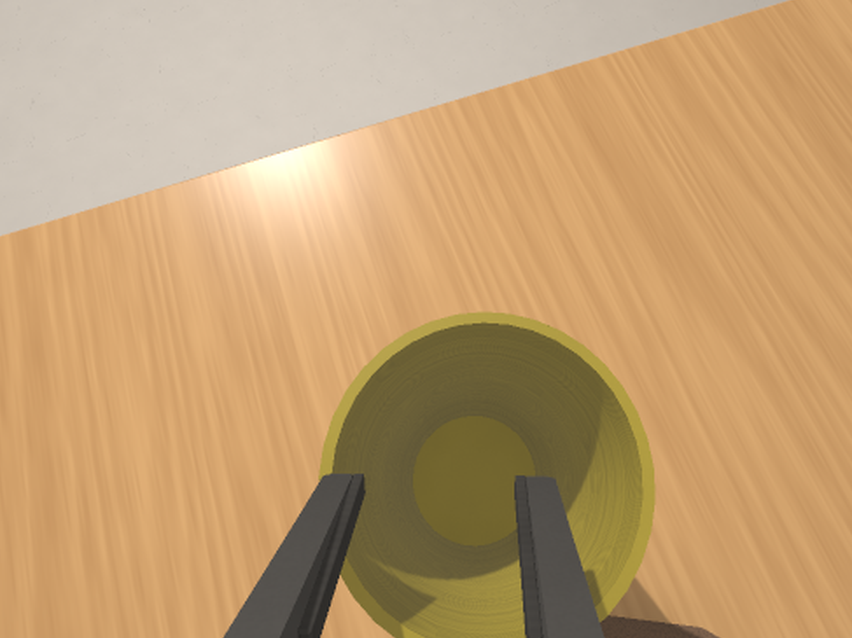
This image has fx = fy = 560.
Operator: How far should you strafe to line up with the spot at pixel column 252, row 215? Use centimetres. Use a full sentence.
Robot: Centering the tool tip on the spot at pixel column 252, row 215 calls for a sideways translation of 10.2 centimetres left.
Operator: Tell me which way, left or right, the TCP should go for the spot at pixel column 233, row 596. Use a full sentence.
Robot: To line up with the spot at pixel column 233, row 596, the gripper must shift left.
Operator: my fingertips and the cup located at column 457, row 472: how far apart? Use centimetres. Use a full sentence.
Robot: The distance from the fingertips to the cup located at column 457, row 472 is 10.5 centimetres.
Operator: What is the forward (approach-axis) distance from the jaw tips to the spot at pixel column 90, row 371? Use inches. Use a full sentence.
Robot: The along-axis distance from the fingertips to the spot at pixel column 90, row 371 works out to 4.3 inches.
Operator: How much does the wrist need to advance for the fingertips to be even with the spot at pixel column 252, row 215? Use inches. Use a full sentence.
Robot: Only counting the approach direction, the spot at pixel column 252, row 215 is forward of the fingertip plane by 6.2 inches.
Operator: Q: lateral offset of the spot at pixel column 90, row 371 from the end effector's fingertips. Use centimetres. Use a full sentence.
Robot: For the fingers to line up with the spot at pixel column 90, row 371, the hand should shift 16.1 centimetres left.
